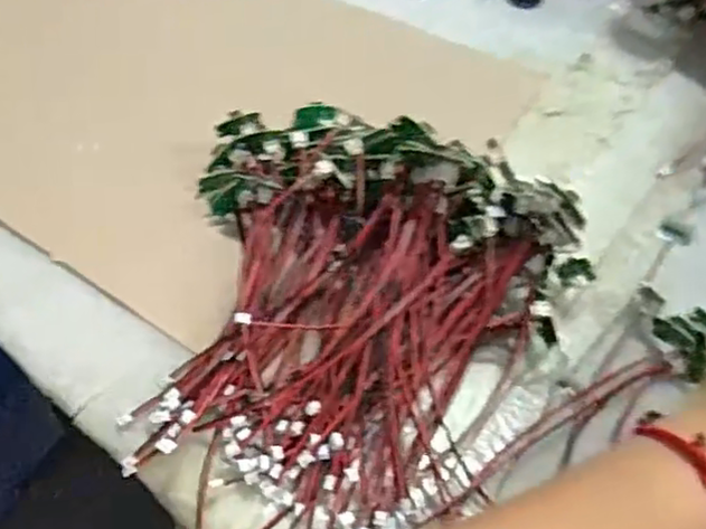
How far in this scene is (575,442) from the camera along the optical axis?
413 mm

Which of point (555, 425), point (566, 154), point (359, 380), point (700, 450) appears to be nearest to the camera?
point (700, 450)

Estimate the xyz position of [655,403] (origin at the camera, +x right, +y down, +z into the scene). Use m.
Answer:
(0.157, 0.080, 0.436)

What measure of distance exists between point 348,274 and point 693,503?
7.53 inches

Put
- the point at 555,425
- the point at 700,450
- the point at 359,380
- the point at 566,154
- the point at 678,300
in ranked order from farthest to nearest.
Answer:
the point at 566,154, the point at 678,300, the point at 555,425, the point at 359,380, the point at 700,450

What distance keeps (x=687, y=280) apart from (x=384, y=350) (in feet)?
0.673

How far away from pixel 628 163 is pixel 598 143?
2.4 cm

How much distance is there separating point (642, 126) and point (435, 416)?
27.2 cm

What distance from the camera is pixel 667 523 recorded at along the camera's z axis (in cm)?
31.6

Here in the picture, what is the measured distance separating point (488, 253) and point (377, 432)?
0.112m

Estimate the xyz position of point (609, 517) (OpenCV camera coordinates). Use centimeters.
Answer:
(10.0, 10.5, 31.4)

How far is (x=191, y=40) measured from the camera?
60.2cm

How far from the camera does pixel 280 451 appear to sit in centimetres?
35.6

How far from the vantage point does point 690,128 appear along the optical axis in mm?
561

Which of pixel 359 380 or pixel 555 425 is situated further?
pixel 555 425

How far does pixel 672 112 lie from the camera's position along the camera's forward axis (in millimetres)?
571

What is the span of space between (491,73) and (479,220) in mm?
179

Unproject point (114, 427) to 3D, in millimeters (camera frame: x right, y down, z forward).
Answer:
(-130, 90, 374)

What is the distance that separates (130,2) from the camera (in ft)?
1.962

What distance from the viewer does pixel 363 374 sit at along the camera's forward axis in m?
0.380

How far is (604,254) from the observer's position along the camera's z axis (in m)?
0.499

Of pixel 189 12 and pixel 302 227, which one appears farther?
pixel 189 12
